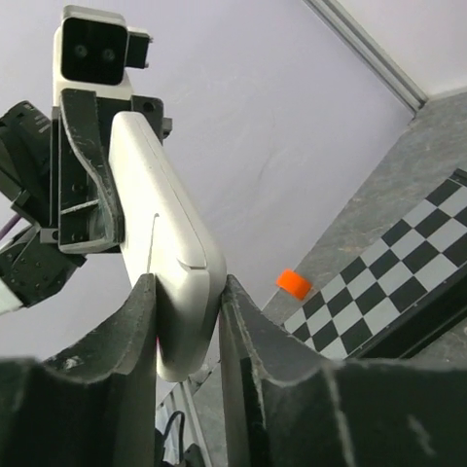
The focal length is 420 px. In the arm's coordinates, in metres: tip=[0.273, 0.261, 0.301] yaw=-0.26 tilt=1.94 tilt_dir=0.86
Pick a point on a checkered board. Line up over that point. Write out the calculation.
Checkered board: pixel (463, 218)
Spot straight below the gripper: right of the picture
Error right in the picture ≈ 0.146 m (measured parallel to the ground, though from here the point appears left of the landing spot)
Error up in the picture ≈ 0.290 m
Picture right, in the arm's axes = (cos(yaw), sin(yaw)) = (cos(-0.26), sin(-0.26)) = (0.966, -0.257)
Picture up, in the arm's axes = (-sin(yaw), cos(yaw)) = (0.257, 0.966)
Move = error right × picture right + error up × picture up = 0.146 × (0.966, -0.257) + 0.290 × (0.257, 0.966) = (0.216, 0.243) m
Target = tip + move = (0.273, 0.261) + (0.216, 0.243) = (0.489, 0.504) m
Length of the move = √(0.216² + 0.243²) = 0.325 m
Lined up to begin with (within 0.02 m)? 0.325 ≥ 0.02, so no
